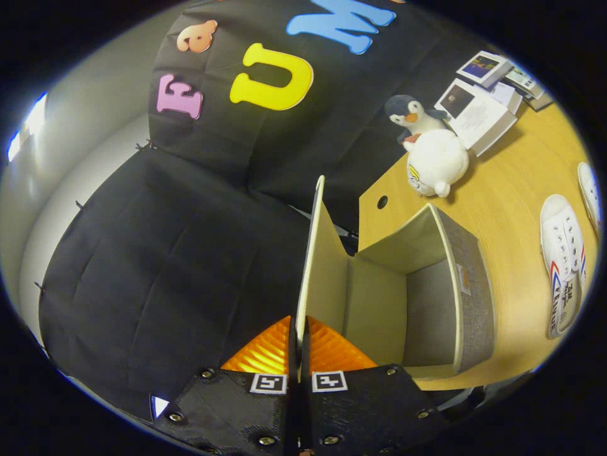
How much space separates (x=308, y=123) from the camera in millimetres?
718

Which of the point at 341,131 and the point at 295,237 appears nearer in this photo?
the point at 341,131

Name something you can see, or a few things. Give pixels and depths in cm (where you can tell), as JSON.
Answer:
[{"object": "storage box", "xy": [425, 297], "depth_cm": 33.9}, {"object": "white shoe", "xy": [562, 268]}, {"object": "desk", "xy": [509, 190]}]

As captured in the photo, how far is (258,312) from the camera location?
78.8 centimetres

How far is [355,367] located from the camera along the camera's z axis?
0.074 m

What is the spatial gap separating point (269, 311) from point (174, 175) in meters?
0.906

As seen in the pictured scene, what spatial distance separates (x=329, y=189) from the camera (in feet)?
3.222

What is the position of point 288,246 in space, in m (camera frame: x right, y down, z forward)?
(-0.072, 0.100, 1.004)

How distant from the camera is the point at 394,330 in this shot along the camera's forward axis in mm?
318

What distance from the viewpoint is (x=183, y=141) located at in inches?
34.67

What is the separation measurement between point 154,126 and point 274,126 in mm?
734

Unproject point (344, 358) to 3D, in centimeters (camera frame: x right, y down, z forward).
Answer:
(2.1, 7.5, 8.4)

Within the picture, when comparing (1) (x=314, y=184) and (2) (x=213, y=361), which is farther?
(1) (x=314, y=184)

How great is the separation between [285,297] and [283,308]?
2.14 inches

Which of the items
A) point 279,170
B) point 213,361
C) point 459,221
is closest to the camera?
point 459,221

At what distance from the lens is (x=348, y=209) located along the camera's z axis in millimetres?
1065

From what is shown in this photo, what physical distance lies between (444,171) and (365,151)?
459 millimetres

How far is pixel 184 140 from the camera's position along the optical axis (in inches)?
34.56
